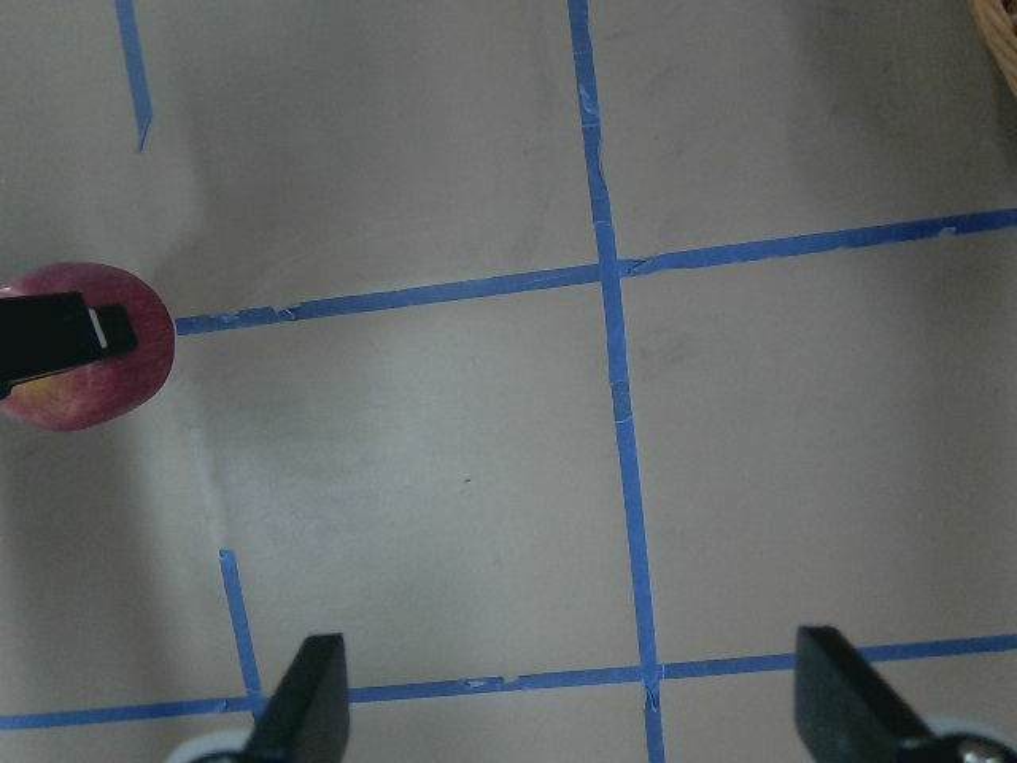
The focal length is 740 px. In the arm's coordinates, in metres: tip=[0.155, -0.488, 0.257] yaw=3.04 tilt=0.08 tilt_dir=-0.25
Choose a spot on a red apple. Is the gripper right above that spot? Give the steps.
Red apple: pixel (86, 396)
Spot straight below the gripper: (569, 437)
Gap right in the image ≈ -0.211 m
Gap up in the image ≈ 0.039 m
Image right, in the arm's axes = (cos(yaw), sin(yaw)) = (cos(3.04), sin(3.04)) = (-0.995, 0.101)
Image up, in the arm's axes = (-sin(yaw), cos(yaw)) = (-0.101, -0.995)
Move = gap right × image right + gap up × image up = -0.211 × (-0.995, 0.101) + 0.039 × (-0.101, -0.995) = (0.206, -0.060) m
Target = tip + move = (0.155, -0.488) + (0.206, -0.060) = (0.361, -0.548) m
Length of the move = √(0.206² + (-0.060)²) = 0.215 m
Lined up (within 0.02 m)? 0.215 ≥ 0.02, so no
